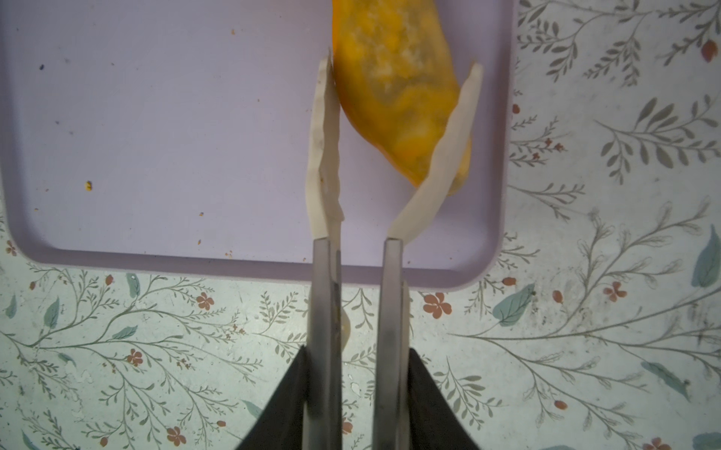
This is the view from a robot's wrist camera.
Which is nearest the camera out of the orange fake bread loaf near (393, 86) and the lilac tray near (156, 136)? The orange fake bread loaf is closer to the camera.
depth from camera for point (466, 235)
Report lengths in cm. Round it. About 17 cm.
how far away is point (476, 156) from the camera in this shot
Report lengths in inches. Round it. 6 in.
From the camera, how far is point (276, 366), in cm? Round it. Approximately 20 cm.
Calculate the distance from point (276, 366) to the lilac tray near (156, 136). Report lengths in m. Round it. 0.19 m or so.
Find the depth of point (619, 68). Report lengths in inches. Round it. Roughly 6 in from the viewpoint.
